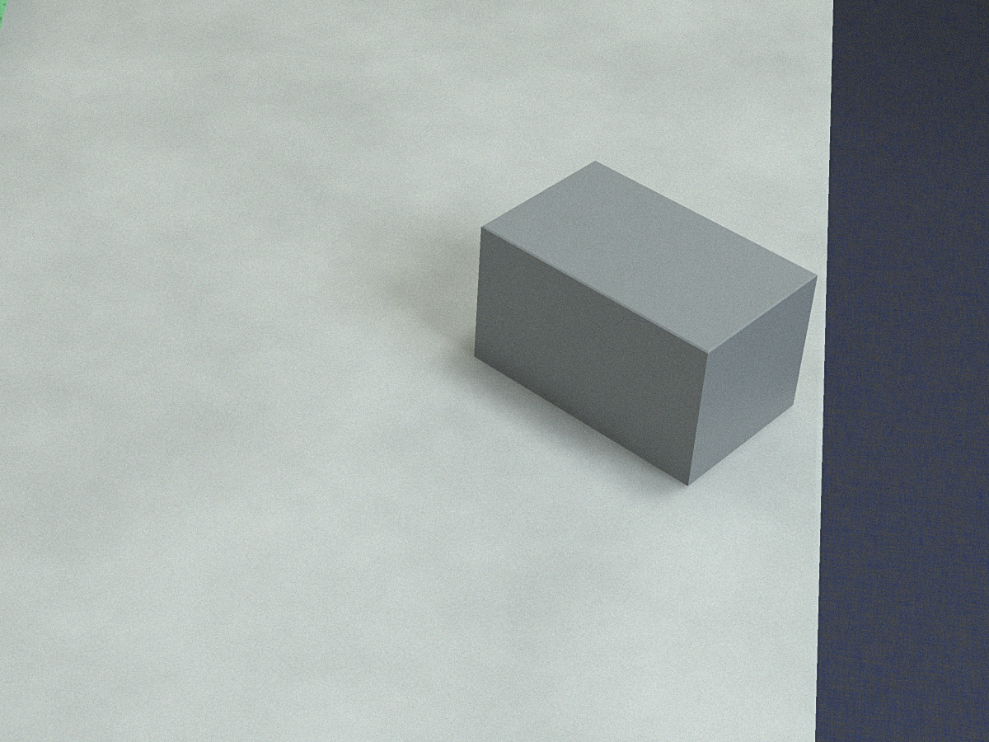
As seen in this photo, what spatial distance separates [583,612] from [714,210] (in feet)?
0.668

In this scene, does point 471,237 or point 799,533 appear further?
point 471,237

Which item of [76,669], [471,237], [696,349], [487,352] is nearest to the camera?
[76,669]

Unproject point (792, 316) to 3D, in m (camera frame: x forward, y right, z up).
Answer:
(0.563, 0.086, 0.016)

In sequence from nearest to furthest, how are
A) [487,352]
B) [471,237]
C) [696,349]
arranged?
[696,349]
[487,352]
[471,237]

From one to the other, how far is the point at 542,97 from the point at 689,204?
3.32 inches

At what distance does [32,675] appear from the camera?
49.5 centimetres

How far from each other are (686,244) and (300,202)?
0.158 metres

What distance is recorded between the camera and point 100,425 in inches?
22.50

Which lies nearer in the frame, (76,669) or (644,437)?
(76,669)

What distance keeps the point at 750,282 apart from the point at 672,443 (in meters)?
0.052

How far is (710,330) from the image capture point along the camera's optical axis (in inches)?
21.25

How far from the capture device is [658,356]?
1.793 feet

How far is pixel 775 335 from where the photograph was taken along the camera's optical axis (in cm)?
56.0

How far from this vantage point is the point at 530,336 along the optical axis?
582 mm

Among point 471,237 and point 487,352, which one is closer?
point 487,352

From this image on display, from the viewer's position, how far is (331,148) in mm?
695

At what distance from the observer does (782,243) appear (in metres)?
0.663

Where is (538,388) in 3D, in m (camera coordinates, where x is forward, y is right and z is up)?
(0.590, 0.013, -0.005)

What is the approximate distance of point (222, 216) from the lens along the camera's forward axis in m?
0.659

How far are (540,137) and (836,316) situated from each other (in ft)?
4.275

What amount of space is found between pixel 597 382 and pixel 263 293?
0.401ft

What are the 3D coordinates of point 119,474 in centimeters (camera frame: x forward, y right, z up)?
(55.5, -10.7, -3.0)
